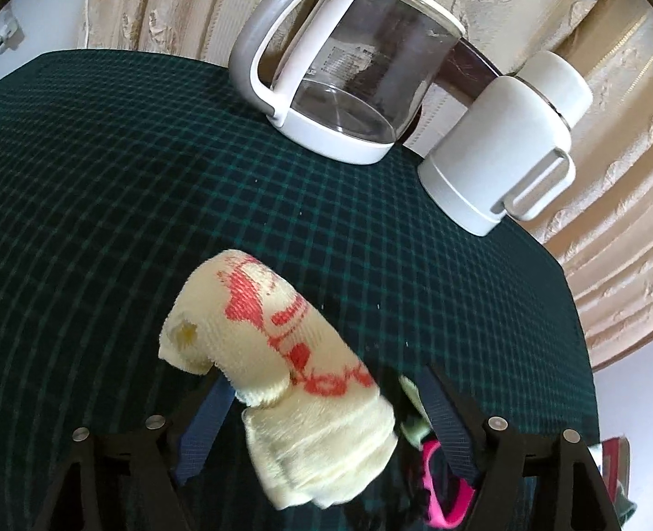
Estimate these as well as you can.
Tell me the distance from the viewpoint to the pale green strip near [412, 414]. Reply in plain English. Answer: The depth of the pale green strip near [412, 414] is 14.9 centimetres.
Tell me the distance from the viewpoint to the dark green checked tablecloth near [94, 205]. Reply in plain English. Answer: The depth of the dark green checked tablecloth near [94, 205] is 13.4 centimetres.
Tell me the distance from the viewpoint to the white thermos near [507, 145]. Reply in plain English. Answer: The depth of the white thermos near [507, 145] is 23.1 centimetres.
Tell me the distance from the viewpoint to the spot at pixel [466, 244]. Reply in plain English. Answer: The depth of the spot at pixel [466, 244] is 29.0 centimetres.
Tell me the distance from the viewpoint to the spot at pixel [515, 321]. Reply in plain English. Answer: The depth of the spot at pixel [515, 321] is 25.8 centimetres.
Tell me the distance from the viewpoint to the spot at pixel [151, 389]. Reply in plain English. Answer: The depth of the spot at pixel [151, 389] is 10.3 centimetres.
